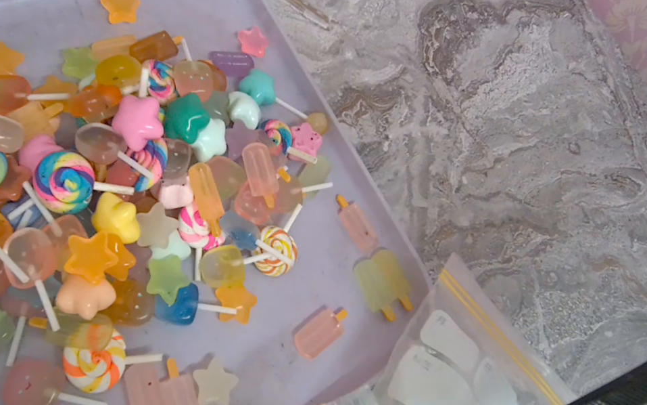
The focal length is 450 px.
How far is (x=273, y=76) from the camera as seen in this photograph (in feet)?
0.971

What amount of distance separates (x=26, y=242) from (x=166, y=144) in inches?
3.08

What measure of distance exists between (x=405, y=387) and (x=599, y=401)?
7.1 cm

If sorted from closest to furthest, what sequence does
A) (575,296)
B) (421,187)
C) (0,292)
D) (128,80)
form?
(0,292) < (128,80) < (421,187) < (575,296)

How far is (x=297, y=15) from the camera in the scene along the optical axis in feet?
1.091

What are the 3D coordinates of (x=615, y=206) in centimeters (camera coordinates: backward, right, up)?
(-40.4, 22.4, -0.5)

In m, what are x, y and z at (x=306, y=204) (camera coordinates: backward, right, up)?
(-0.272, -0.012, -0.002)

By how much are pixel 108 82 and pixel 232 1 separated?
132 mm

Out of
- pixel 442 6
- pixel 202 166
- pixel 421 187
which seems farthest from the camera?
pixel 442 6

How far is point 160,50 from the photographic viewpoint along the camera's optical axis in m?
0.258

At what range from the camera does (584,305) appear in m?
0.346

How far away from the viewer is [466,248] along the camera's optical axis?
1.048ft

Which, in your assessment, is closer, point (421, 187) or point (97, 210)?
point (97, 210)

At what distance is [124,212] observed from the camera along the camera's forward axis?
191 millimetres

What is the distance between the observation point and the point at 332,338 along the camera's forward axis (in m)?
0.243

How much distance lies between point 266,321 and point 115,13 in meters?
0.186

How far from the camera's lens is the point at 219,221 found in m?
0.227

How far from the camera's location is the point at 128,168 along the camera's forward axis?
0.201 meters

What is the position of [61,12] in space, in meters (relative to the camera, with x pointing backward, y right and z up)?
(-0.246, -0.150, 0.101)

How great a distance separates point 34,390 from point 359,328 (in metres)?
0.165

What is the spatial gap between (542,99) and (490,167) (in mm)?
99

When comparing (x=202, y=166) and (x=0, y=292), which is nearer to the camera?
(x=0, y=292)

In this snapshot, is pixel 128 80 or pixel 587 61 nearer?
pixel 128 80
